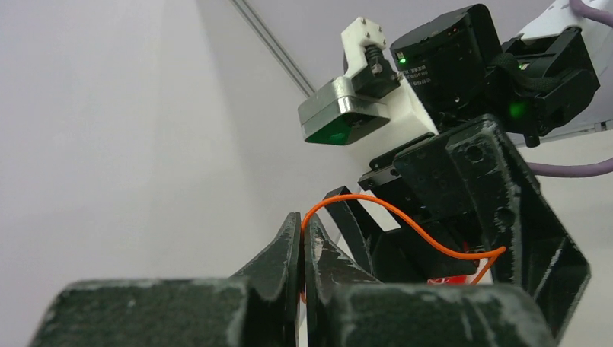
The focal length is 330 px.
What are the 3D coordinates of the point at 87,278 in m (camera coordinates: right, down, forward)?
(-0.398, 0.190, 0.590)

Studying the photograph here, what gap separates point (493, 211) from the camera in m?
0.16

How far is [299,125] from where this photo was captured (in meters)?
1.01

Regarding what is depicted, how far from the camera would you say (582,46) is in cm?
24.7

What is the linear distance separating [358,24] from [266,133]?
761mm

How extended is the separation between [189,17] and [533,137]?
0.83 metres

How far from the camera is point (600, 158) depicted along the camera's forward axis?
2.132ft

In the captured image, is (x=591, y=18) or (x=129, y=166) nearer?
(x=591, y=18)

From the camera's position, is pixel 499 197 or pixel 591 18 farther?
pixel 591 18

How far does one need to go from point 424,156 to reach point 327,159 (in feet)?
2.92

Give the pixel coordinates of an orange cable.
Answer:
(420, 232)

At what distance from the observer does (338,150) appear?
43.93 inches

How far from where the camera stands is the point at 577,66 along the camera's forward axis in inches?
9.69

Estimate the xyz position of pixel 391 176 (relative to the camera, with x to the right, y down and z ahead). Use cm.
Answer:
(5.4, 0.2, 21.1)

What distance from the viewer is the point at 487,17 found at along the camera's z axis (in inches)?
9.07

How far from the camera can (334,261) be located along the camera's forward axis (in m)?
0.09

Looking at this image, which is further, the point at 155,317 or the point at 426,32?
the point at 426,32

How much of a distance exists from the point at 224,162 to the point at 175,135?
0.13 metres
